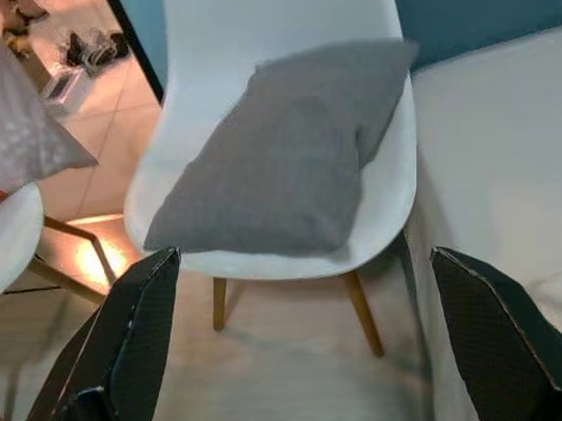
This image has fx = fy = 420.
[request] the depth at the surface at [100, 354]?
A. 10.9 centimeters
B. 4.6 centimeters
C. 7.1 centimeters
D. 3.0 centimeters
[reply] C
[request] Which would the camera see as farther away: the surface at [477, 339] or the surface at [177, 113]?
A. the surface at [177, 113]
B. the surface at [477, 339]
[reply] A
[request] How far is the surface at [388, 15] from where the picture was taken?
A. 32.8 centimeters
B. 17.3 centimeters
C. 9.1 centimeters
D. 62.3 centimeters
[reply] D
[request] I'd like the distance from the camera to the surface at [207, 368].
A. 143.9 centimeters
B. 93.3 centimeters
[reply] B
[request] The surface at [298, 161] is how far from the camera?
A. 72.4 centimeters
B. 50.1 centimeters
C. 34.7 centimeters
[reply] B
[request] For this image, determine the depth of the surface at [423, 156].
A. 61.3 centimeters
B. 179.8 centimeters
C. 104.9 centimeters
[reply] A
[request] If I drew a straight line from the surface at [388, 15] to the surface at [177, 113], how long would it be?
A. 22.6 centimeters
B. 40.2 centimeters
C. 12.7 centimeters
[reply] B
